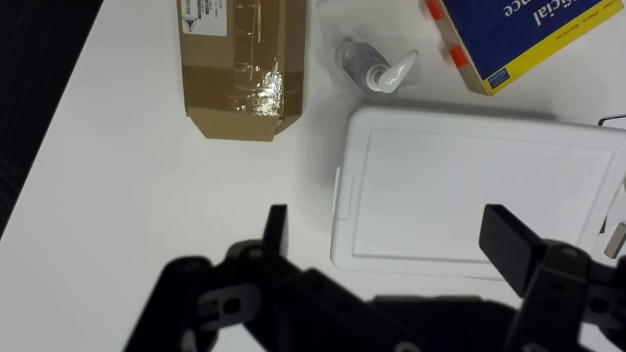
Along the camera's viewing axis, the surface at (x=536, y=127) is 0.38 meters out.
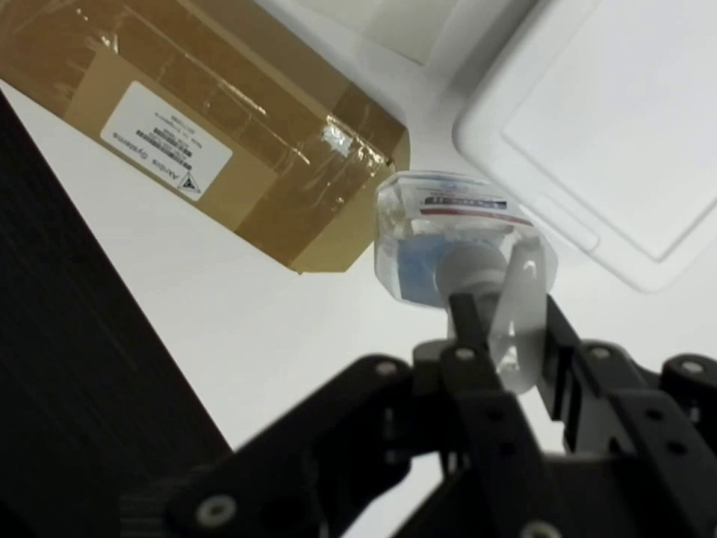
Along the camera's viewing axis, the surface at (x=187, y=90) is 0.37 meters out.
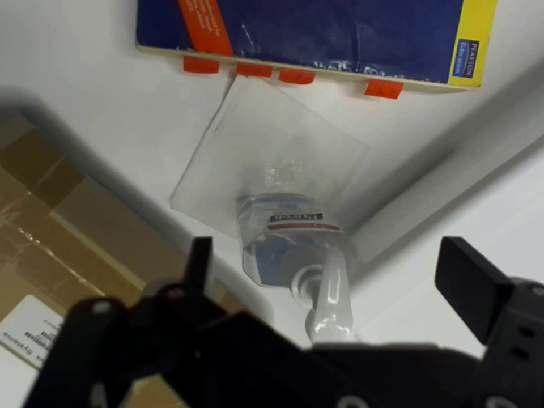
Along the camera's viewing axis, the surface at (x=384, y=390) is 0.08 meters out.
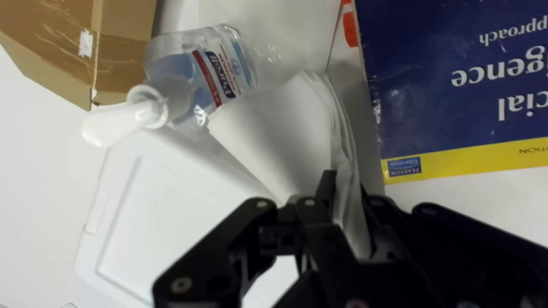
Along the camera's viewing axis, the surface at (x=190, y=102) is 0.20 meters out.
